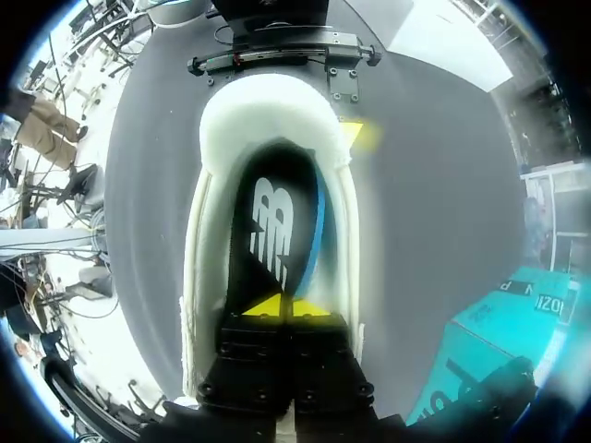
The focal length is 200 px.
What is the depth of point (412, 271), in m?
0.16
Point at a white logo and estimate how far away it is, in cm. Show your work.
Location: (273, 214)
Opposite edges: (255, 232), (291, 235)
Apparent span = sqrt((291 - 255)^2 + (235 - 232)^2) = 36 px
True span: about 2.1 cm
Depth = focal length * true span / apparent span = 200 * 2.1 / 36 = 11.7 cm
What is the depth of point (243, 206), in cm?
11.2
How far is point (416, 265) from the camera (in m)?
0.16
